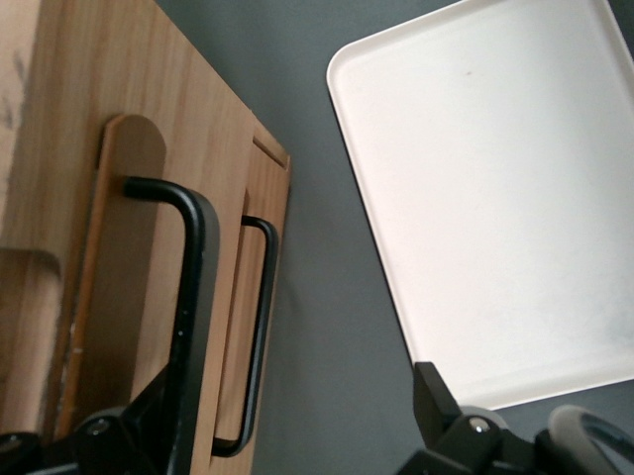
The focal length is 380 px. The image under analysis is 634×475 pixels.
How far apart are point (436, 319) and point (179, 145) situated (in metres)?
0.289

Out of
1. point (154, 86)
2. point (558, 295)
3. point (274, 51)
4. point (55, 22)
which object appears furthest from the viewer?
point (274, 51)

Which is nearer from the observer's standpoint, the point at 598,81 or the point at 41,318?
the point at 41,318

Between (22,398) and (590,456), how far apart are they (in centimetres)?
14.5

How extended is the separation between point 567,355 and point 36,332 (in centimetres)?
39.0

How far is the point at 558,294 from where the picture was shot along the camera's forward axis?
0.345 m

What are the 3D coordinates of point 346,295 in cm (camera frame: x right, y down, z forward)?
(2.5, 5.8, 38.5)

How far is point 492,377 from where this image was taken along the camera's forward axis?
352 mm

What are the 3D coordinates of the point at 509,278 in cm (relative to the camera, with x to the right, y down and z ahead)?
(17.5, 3.8, 35.4)

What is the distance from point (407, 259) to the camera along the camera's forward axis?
373mm

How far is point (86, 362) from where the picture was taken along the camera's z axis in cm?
11.7

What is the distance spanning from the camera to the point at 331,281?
388mm

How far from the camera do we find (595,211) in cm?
34.3

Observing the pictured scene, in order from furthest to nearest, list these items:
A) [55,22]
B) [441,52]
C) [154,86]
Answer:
[441,52] > [154,86] > [55,22]

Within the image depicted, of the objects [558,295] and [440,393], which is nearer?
[440,393]

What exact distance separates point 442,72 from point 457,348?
270 mm

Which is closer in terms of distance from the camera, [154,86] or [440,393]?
[440,393]

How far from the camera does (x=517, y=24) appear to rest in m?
0.365

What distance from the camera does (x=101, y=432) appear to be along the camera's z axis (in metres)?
0.096

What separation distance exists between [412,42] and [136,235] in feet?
1.165

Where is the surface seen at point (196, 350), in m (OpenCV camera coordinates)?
(-0.039, 0.036, 0.120)

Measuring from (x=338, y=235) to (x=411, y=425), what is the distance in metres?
0.198

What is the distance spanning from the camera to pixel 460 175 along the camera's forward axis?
36.8 centimetres
